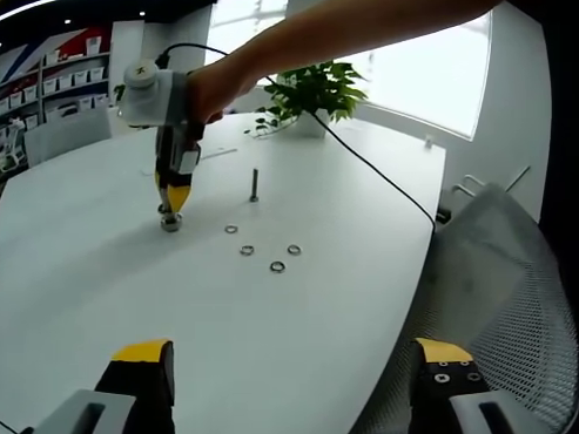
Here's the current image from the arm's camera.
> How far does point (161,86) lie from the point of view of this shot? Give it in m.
0.205
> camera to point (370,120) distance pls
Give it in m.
2.330
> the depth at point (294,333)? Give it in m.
0.215
